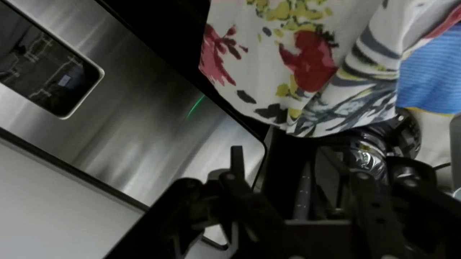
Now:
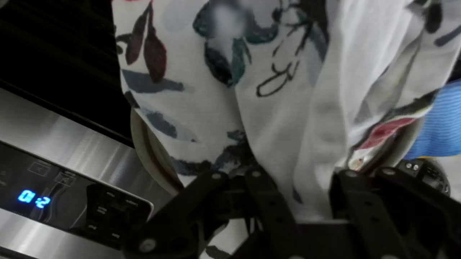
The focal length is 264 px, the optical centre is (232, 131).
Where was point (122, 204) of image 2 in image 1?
[62, 59]
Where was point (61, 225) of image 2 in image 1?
out of view
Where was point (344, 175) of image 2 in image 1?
on the gripper
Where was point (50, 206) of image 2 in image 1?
out of view
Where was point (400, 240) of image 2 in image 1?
on the gripper
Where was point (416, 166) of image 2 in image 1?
[401, 117]
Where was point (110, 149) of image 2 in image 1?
out of view
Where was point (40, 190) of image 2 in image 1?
out of view
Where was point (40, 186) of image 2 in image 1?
out of view
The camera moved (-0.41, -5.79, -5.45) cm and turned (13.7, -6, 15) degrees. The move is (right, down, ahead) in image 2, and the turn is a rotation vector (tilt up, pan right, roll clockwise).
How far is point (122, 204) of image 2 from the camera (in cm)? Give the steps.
In image 1: (62, 59)
Lens distortion: small
Without the rotation = (62, 59) rotated by (-13.7, 6, -15) degrees = (97, 165)
Parallax in y = 165 - 204 = -39 px
Pixels from centre = 165 - 131 = 34 px
Depth = (focal length * move down - pixels from centre * move ahead) / parallax = (264 * (-5.79) - 34 * (-5.45)) / (-39) = (-1528.56 - (-185.3)) / (-39) = -1343.26 / (-39) = 34.4 cm
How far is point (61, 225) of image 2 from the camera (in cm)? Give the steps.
In image 1: out of view, so can't triangulate
Depth ≈ 30.2 cm
